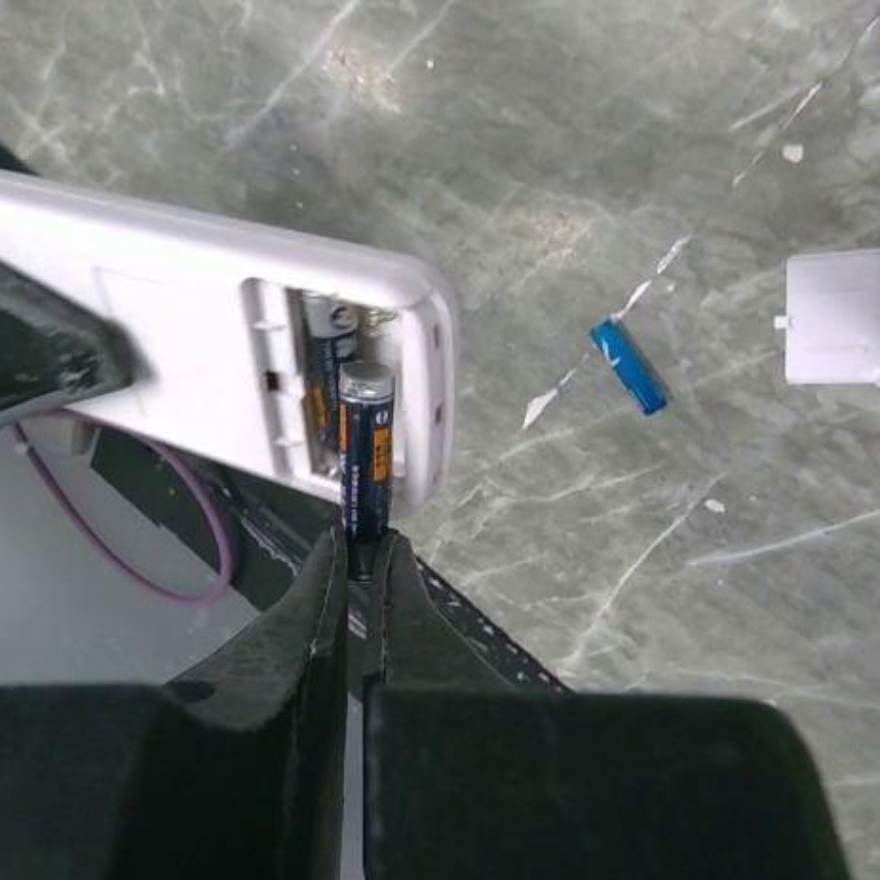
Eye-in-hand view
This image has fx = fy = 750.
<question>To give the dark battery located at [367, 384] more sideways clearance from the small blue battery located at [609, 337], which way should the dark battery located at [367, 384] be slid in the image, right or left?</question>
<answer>left</answer>
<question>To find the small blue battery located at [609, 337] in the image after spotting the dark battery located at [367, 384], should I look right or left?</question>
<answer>right</answer>
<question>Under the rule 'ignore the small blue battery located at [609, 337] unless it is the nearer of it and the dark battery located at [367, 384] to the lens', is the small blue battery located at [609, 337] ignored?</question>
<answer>yes</answer>
